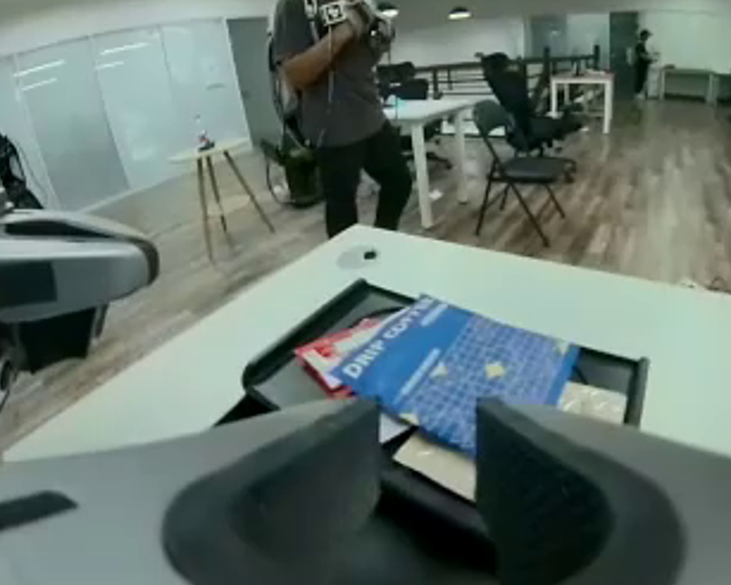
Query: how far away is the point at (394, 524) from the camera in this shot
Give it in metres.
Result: 0.221 metres.
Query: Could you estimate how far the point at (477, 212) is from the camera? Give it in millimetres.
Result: 2270 millimetres.
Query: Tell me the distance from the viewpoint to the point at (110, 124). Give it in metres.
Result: 4.308 metres.
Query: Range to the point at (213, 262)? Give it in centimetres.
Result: 248.1 centimetres.
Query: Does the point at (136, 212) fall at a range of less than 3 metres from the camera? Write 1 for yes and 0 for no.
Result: 0
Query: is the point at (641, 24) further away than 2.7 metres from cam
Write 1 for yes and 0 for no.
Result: 1
